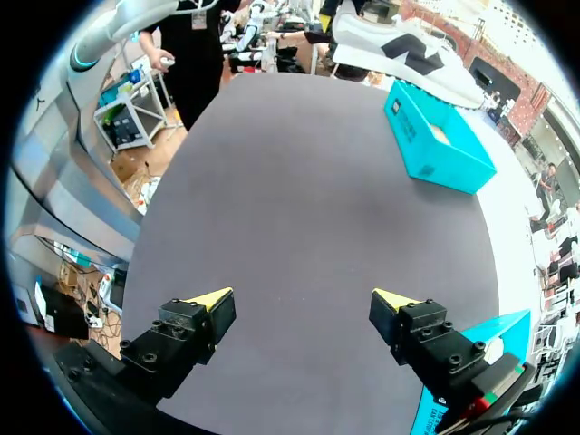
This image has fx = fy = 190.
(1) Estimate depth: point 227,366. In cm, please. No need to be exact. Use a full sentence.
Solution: From the lens, point 227,366 is about 23 centimetres away.
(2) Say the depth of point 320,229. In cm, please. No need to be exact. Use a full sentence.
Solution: From the lens, point 320,229 is about 36 centimetres away.
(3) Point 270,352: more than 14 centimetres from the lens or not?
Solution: yes
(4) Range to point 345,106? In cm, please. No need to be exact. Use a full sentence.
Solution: From the look of it, point 345,106 is 57 centimetres from the camera.
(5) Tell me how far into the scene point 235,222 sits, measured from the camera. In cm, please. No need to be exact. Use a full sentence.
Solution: From where the picture was taken, point 235,222 is about 35 centimetres away.
